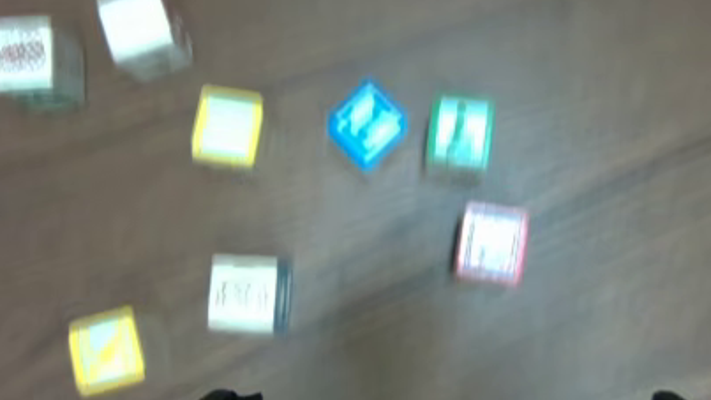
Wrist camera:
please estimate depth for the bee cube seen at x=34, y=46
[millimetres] Around 275 millimetres.
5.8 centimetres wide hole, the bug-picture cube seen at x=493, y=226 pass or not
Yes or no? Yes.
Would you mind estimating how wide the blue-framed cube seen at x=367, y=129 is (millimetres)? Around 33 millimetres.
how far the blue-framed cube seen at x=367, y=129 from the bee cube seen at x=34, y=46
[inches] Around 6.6 inches.
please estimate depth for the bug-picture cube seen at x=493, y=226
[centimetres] Around 26.8 centimetres.
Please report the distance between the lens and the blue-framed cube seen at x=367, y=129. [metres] Around 0.276 metres.
